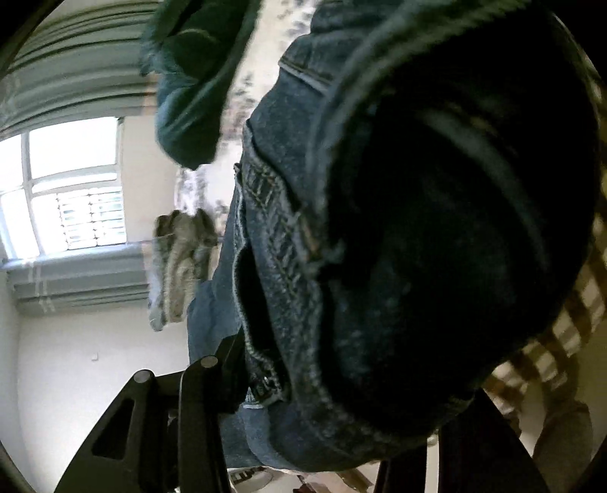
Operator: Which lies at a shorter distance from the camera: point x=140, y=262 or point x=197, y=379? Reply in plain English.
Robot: Looking at point x=140, y=262 and point x=197, y=379, what sits nearer the lens is point x=197, y=379.
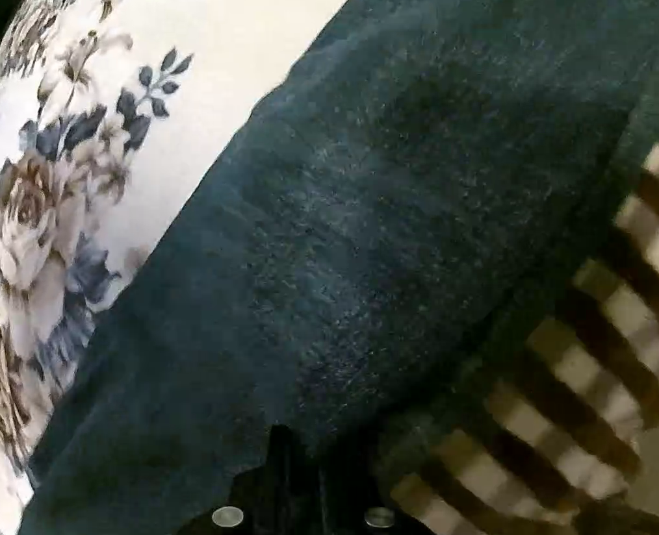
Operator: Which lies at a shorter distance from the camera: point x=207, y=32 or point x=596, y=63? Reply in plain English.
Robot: Looking at point x=207, y=32 and point x=596, y=63, what sits nearer the lens is point x=596, y=63.
